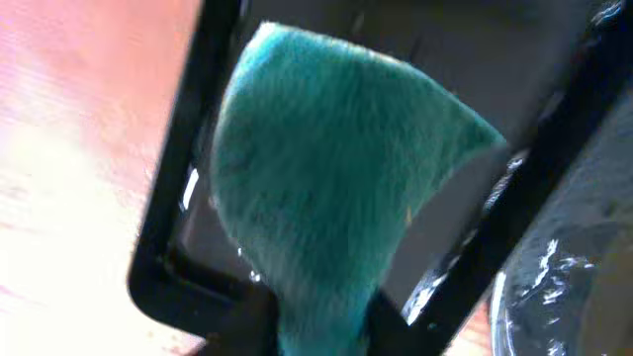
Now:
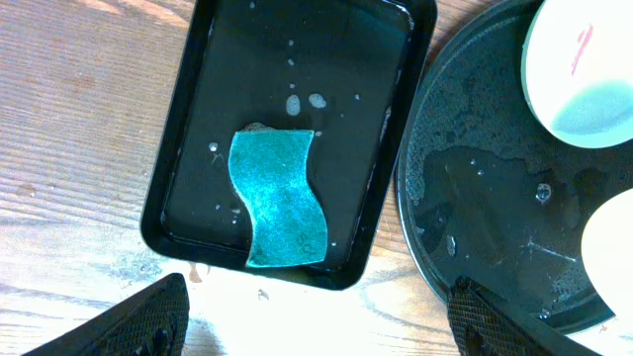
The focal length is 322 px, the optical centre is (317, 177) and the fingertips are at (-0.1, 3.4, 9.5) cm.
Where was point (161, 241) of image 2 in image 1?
[156, 298]
